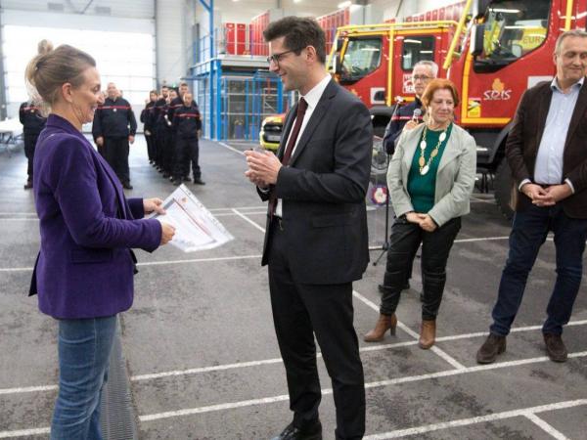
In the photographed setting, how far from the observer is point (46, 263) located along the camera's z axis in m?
1.93

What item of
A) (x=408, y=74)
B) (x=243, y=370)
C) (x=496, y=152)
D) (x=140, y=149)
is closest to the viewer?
(x=243, y=370)

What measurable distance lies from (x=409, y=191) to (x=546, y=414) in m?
1.57

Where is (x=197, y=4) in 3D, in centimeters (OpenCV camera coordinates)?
(-485, -1085, 2905)

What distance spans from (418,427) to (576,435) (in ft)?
2.52

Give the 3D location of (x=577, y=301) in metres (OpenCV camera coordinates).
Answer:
(2.42, 0.70, 5.00)

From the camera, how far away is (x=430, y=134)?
3821 millimetres

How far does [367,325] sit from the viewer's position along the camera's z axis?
437 cm

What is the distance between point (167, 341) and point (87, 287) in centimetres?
216

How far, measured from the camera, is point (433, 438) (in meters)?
2.85

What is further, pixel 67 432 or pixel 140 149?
pixel 140 149

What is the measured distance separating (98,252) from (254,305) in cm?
288

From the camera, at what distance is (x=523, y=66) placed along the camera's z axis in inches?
300

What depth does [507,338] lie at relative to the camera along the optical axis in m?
4.13

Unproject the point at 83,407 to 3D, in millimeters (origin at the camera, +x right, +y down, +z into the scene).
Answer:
(-734, 656, 2012)

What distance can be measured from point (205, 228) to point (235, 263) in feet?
12.0

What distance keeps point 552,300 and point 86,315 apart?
3.08m

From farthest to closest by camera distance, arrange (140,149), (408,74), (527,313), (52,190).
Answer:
(140,149)
(408,74)
(527,313)
(52,190)

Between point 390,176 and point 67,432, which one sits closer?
point 67,432

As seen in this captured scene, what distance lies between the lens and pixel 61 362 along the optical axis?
6.56 ft

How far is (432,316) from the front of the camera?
12.9ft

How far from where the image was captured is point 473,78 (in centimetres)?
792

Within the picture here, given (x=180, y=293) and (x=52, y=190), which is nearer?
(x=52, y=190)
